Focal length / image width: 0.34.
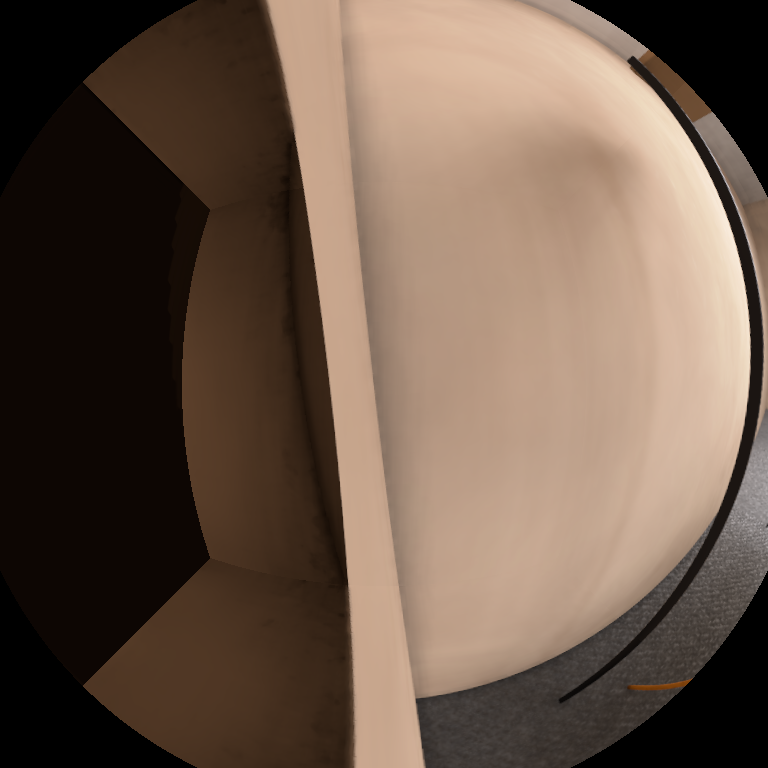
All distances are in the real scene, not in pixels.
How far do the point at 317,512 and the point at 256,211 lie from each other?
229 millimetres

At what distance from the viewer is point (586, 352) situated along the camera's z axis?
8.29 inches

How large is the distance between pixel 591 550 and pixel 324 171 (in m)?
0.501

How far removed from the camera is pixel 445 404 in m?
0.211

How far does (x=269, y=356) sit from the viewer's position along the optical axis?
0.145m

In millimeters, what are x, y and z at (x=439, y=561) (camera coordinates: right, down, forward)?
(62, 197, 234)

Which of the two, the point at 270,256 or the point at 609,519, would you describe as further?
the point at 609,519

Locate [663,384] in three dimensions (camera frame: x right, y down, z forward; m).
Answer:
(0.423, 0.001, 0.222)

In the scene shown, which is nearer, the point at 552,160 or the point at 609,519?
the point at 552,160

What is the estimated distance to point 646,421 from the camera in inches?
8.95

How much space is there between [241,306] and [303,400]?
0.109 meters

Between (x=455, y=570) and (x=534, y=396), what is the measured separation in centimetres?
21.5

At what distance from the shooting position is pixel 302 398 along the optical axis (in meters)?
0.205

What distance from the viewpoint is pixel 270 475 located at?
0.124 m

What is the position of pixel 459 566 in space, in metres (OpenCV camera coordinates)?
(0.087, 0.211, 0.236)

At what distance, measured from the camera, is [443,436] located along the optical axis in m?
0.214

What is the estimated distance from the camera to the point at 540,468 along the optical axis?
0.735 ft

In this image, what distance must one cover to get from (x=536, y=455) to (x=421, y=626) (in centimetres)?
29.9

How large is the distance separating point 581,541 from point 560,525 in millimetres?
82

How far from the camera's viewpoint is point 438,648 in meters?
0.267

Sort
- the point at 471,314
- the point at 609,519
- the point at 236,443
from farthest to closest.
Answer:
the point at 609,519 > the point at 471,314 > the point at 236,443

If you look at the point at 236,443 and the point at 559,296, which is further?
the point at 559,296

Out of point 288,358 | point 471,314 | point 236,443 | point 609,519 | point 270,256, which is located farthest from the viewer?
point 609,519
